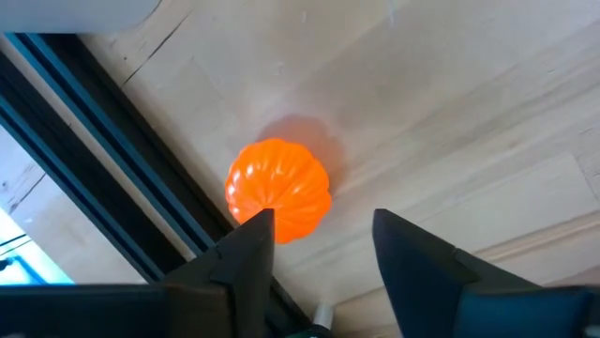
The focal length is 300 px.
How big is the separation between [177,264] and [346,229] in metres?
0.121

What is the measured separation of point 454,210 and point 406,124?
50 millimetres

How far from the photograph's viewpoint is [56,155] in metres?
0.181

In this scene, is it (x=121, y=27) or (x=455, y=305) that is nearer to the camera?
(x=455, y=305)

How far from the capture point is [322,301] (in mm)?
191

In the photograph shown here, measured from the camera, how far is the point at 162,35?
150mm

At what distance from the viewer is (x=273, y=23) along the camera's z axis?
0.443 ft

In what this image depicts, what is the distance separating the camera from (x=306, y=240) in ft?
0.578

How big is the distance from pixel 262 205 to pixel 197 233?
6.3 centimetres

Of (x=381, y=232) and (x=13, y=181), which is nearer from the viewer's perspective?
(x=381, y=232)

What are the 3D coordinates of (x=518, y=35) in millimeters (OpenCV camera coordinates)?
(83, -52, 115)

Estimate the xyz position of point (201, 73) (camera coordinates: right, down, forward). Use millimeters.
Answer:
(-51, -49, 153)

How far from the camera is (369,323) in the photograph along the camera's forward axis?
0.618ft

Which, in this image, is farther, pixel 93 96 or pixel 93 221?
pixel 93 221

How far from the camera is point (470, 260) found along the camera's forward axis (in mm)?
69

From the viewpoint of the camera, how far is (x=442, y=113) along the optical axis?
132 millimetres

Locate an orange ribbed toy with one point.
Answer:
(278, 191)

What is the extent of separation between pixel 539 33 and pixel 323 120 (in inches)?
3.55

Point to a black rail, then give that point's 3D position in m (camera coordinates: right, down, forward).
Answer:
(101, 171), at (-0.130, 0.000, 0.195)
